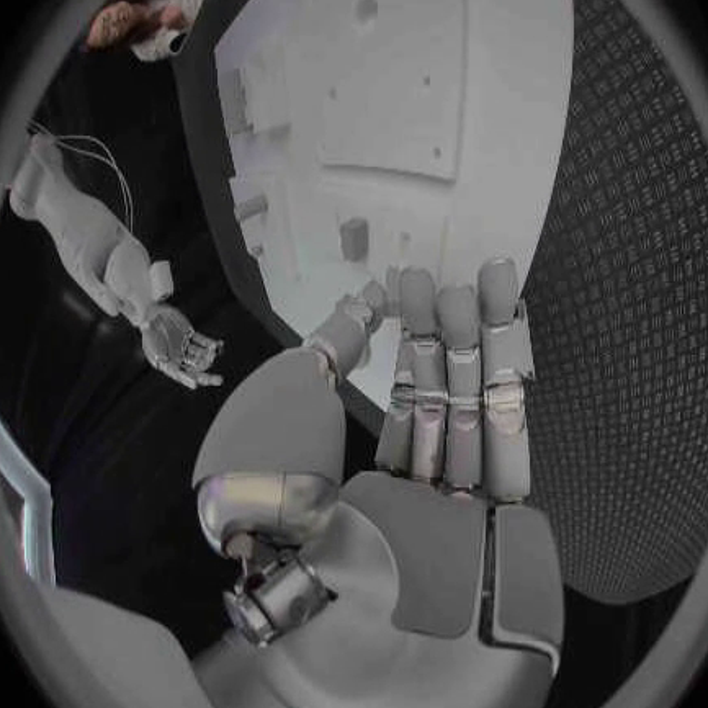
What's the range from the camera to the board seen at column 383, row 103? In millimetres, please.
91 mm or so.
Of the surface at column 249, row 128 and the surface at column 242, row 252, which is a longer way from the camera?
The surface at column 242, row 252 is deeper.
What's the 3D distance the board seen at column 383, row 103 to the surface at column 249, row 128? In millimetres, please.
176 mm
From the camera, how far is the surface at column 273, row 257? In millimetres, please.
270 mm.
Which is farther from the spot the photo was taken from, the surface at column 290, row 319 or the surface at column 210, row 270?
The surface at column 210, row 270 is more distant.
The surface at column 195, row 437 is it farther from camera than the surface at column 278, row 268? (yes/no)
Yes.
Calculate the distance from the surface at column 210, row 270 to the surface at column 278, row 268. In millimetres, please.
Around 973 mm, point to point.
